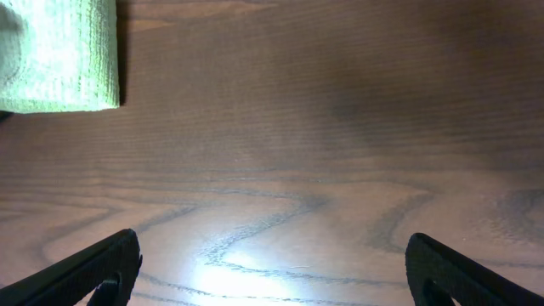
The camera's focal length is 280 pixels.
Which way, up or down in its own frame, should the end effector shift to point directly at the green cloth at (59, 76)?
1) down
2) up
2)
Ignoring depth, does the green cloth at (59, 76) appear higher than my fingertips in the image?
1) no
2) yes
2)
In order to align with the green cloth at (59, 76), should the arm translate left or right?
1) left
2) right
1)
